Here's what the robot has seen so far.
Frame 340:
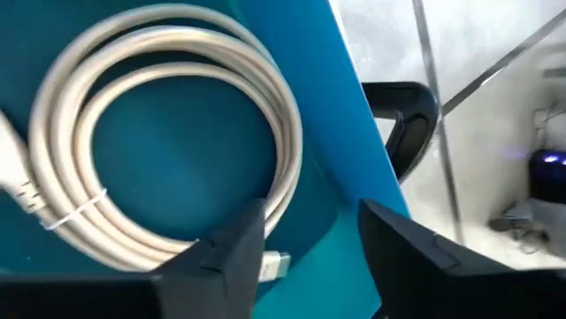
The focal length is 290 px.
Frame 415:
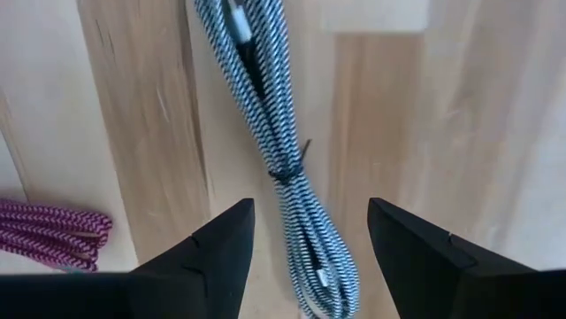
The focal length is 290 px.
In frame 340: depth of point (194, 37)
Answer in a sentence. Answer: It's roughly 13.0 cm from the lens.
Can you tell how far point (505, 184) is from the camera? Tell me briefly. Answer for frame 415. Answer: Approximately 12.1 cm.
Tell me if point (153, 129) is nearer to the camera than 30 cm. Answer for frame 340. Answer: Yes.
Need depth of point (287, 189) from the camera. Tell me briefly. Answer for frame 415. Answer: About 11.8 cm from the camera.
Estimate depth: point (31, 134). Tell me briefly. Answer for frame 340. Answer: Roughly 11.4 cm.
